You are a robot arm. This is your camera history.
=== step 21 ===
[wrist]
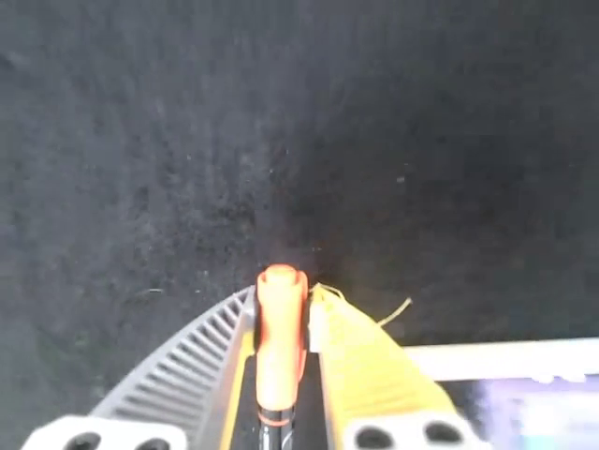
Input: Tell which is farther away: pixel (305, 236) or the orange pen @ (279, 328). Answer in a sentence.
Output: Of pixel (305, 236) and the orange pen @ (279, 328), the more remote from the camera is pixel (305, 236).
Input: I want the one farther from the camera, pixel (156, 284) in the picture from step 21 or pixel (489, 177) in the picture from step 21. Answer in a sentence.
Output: For pixel (156, 284) in the picture from step 21 versus pixel (489, 177) in the picture from step 21, the deeper object is pixel (156, 284) in the picture from step 21.
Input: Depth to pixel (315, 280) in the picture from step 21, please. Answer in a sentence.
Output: Pixel (315, 280) in the picture from step 21 lies at roughly 182 millimeters from the camera.
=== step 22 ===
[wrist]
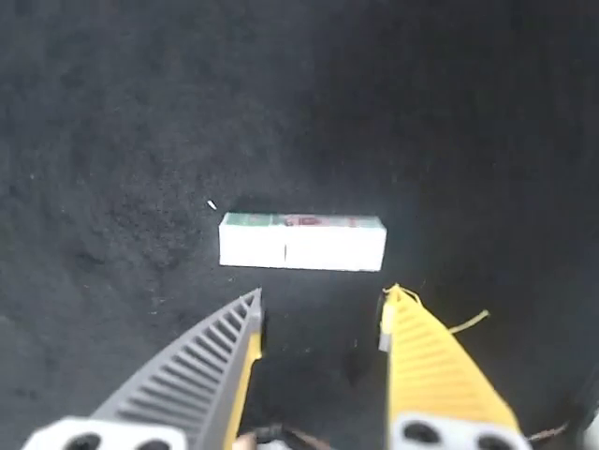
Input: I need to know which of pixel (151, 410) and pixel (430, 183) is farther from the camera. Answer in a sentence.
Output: Of pixel (151, 410) and pixel (430, 183), the one farther from the camera is pixel (430, 183).
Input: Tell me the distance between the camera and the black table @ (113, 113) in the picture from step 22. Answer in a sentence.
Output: The black table @ (113, 113) in the picture from step 22 lies at roughly 213 millimeters from the camera.
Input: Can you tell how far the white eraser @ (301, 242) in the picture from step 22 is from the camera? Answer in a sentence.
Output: The camera sees the white eraser @ (301, 242) in the picture from step 22 at a depth of 226 millimeters.
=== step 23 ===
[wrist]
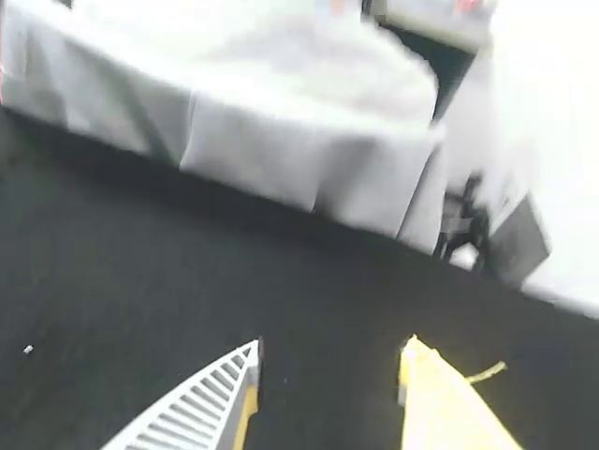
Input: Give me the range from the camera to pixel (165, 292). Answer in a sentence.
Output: Pixel (165, 292) is at a depth of 355 millimeters.
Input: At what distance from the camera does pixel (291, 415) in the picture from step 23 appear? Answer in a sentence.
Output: From the look of it, pixel (291, 415) in the picture from step 23 is 323 millimeters from the camera.
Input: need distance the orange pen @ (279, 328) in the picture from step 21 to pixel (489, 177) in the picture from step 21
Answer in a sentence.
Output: The actual distance between the orange pen @ (279, 328) in the picture from step 21 and pixel (489, 177) in the picture from step 21 is close to 97 millimeters.
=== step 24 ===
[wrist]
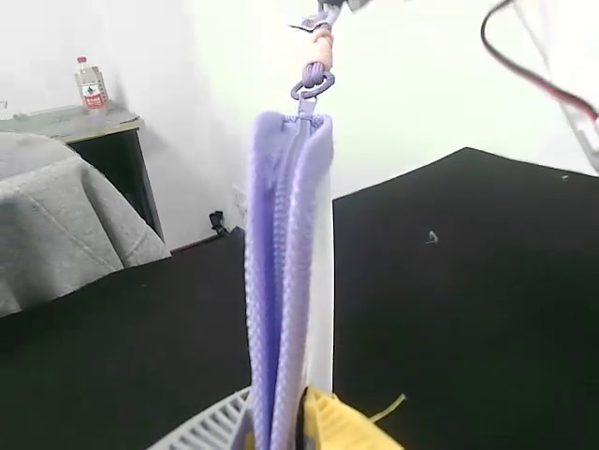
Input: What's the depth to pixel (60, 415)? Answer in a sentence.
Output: The image puts pixel (60, 415) at a depth of 273 millimeters.
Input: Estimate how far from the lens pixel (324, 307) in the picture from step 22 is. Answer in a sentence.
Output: Pixel (324, 307) in the picture from step 22 has a depth from the camera of 260 millimeters.
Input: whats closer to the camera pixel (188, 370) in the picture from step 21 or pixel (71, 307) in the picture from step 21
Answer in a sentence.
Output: Out of pixel (188, 370) in the picture from step 21 and pixel (71, 307) in the picture from step 21, closest to the camera is pixel (188, 370) in the picture from step 21.
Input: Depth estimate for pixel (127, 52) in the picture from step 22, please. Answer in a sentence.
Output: The camera sees pixel (127, 52) in the picture from step 22 at a depth of 201 millimeters.
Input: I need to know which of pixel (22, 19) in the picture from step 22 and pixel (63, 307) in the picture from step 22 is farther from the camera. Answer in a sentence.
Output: In terms of distance to the camera, between pixel (22, 19) in the picture from step 22 and pixel (63, 307) in the picture from step 22 the larger belongs to pixel (63, 307) in the picture from step 22.
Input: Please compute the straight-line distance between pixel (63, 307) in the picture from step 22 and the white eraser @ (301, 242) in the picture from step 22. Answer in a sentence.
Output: Measured in 3D, the distance from pixel (63, 307) in the picture from step 22 to the white eraser @ (301, 242) in the picture from step 22 is 151 millimeters.
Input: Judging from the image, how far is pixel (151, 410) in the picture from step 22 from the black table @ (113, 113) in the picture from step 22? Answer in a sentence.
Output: distance from pixel (151, 410) in the picture from step 22 to the black table @ (113, 113) in the picture from step 22 is roughly 166 millimeters
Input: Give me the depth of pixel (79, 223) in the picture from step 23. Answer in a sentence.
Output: In camera coordinates, pixel (79, 223) in the picture from step 23 has a depth of 371 millimeters.
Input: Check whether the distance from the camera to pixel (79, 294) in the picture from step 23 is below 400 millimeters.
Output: yes
